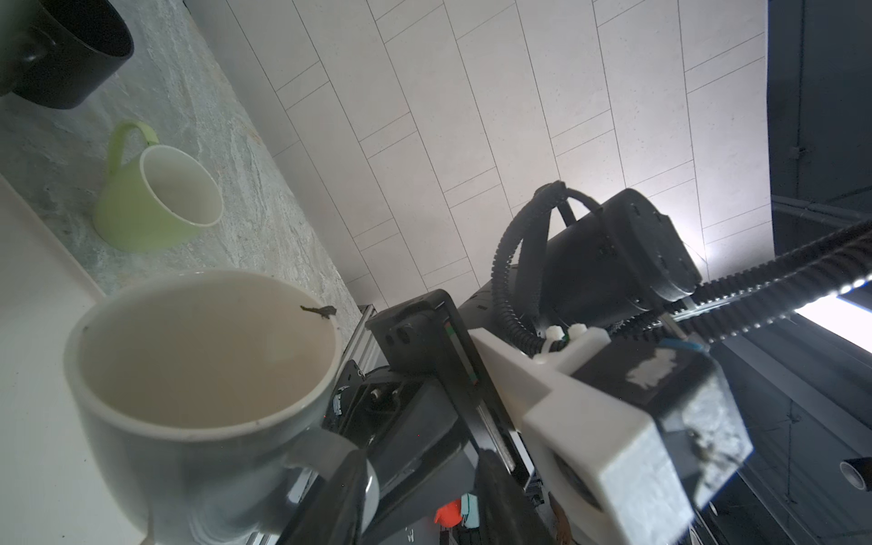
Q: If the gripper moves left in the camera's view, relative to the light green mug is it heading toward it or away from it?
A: Toward it.
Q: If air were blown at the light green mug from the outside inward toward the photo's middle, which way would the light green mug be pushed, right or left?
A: Right.
